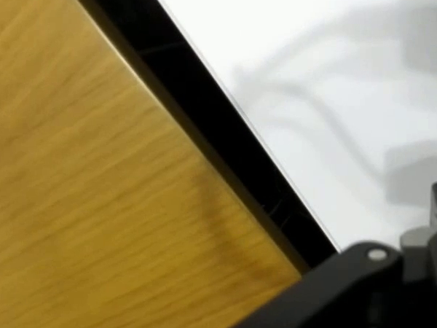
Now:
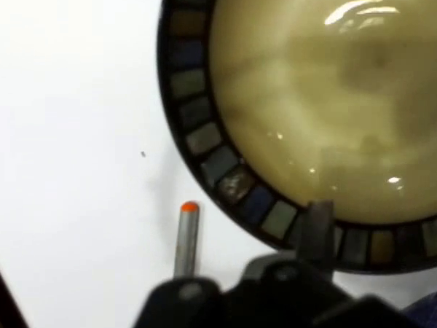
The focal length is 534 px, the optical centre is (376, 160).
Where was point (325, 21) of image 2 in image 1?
out of view
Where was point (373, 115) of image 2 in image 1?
out of view
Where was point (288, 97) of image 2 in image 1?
out of view
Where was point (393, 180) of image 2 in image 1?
out of view
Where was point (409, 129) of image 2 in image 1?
out of view
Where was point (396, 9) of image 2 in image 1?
out of view
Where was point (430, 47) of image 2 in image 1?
out of view
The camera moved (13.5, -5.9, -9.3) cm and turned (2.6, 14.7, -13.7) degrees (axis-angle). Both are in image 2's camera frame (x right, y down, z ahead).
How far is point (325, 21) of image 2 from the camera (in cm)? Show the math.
In image 1: out of view, so can't triangulate
Estimated depth ≈ 28.2 cm
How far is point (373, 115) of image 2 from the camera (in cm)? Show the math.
In image 1: out of view, so can't triangulate
Estimated depth ≈ 29.9 cm
